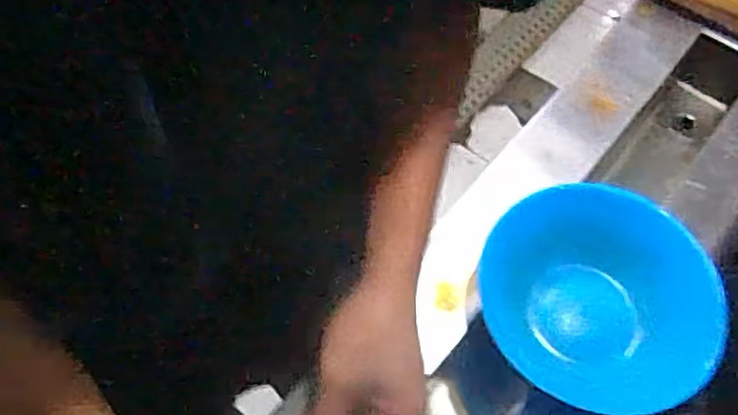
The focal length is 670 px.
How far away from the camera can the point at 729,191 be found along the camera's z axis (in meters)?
0.71

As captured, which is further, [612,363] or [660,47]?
[660,47]

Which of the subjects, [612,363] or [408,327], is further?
[612,363]

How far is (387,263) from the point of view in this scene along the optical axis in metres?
0.43

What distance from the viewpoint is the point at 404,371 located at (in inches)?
15.86

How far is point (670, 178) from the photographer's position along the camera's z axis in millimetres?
760

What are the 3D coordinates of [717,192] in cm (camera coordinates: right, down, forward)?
(38.2, -1.6, 71.6)

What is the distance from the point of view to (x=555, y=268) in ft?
2.07

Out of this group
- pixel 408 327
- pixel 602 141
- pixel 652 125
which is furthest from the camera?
pixel 652 125

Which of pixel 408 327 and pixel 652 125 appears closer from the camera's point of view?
pixel 408 327

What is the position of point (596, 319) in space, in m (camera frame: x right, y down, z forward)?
(0.212, 0.104, 0.613)

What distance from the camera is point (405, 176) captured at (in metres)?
0.45

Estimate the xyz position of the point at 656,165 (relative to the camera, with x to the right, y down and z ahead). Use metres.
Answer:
(0.343, -0.049, 0.780)

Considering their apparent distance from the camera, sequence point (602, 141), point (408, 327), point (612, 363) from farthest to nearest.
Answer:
point (602, 141) > point (612, 363) > point (408, 327)

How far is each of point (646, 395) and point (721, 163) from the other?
30.2cm

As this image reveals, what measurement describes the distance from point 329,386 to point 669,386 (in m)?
0.33

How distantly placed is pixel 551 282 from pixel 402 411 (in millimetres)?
281

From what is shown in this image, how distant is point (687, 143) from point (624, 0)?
18.7 cm

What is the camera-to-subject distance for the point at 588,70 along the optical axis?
77.3 centimetres

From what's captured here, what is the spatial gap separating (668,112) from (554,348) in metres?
0.37

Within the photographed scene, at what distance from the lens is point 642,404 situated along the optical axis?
57.4 centimetres

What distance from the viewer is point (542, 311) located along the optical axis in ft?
2.05
